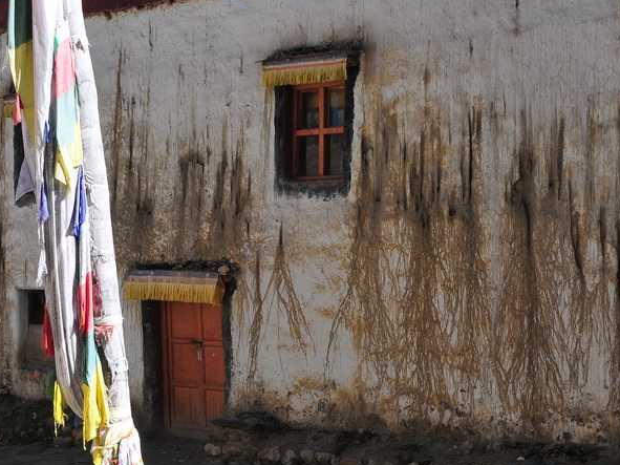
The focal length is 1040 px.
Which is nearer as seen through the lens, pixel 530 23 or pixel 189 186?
pixel 530 23

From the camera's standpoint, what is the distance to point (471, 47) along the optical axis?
8406mm

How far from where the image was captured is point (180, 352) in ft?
34.5

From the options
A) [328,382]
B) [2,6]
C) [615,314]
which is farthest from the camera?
[2,6]

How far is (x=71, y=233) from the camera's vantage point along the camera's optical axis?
18.3 ft

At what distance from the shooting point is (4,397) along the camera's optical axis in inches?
466

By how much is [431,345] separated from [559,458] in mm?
1407

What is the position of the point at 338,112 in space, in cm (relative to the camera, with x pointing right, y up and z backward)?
(26, 108, -945)

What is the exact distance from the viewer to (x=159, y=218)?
34.2 feet

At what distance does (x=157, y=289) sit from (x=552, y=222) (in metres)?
4.06

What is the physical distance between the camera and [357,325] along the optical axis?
9.07 m

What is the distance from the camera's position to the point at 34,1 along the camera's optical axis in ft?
18.1

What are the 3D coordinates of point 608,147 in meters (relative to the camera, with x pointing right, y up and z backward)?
(2.22, 0.63, -7.75)

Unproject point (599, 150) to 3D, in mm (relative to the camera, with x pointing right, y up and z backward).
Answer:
(2161, 610, -7792)

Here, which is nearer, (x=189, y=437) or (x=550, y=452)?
(x=550, y=452)

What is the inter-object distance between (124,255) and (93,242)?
5.08m

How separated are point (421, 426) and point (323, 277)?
159 cm

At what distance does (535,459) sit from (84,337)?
154 inches

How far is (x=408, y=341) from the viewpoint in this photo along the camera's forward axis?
8744 millimetres

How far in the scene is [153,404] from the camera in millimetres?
10508

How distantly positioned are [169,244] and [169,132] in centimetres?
110

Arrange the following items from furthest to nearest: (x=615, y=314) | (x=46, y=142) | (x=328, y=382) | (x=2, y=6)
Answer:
(x=2, y=6) > (x=328, y=382) > (x=615, y=314) > (x=46, y=142)

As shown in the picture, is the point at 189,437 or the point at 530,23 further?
the point at 189,437
